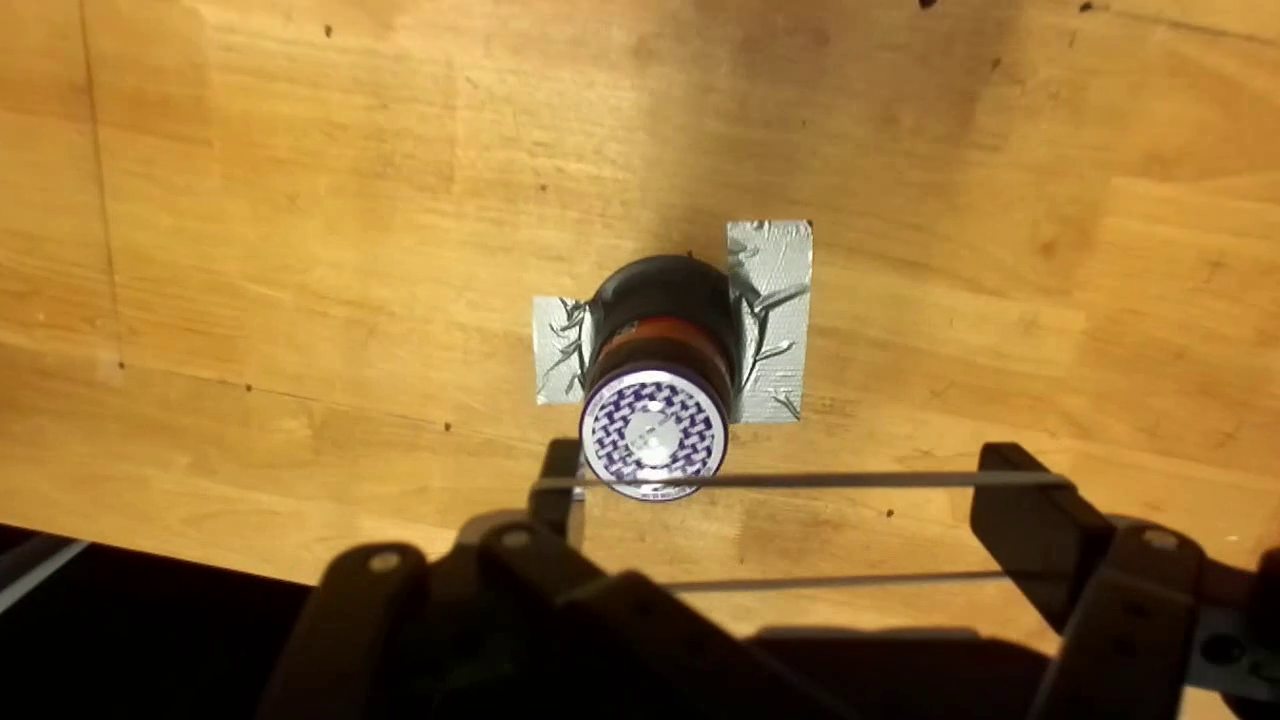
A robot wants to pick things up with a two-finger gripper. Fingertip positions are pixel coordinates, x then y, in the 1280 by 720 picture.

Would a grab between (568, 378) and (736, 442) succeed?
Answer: Yes

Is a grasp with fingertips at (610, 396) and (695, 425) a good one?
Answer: No

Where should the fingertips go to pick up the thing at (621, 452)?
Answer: [[565, 372], [750, 413]]

